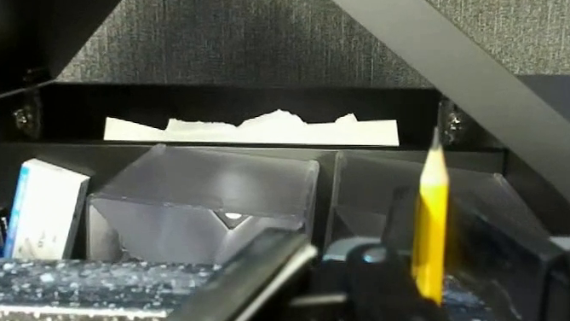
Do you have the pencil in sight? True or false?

true

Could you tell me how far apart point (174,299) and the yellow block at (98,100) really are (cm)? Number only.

no yellow block in this image

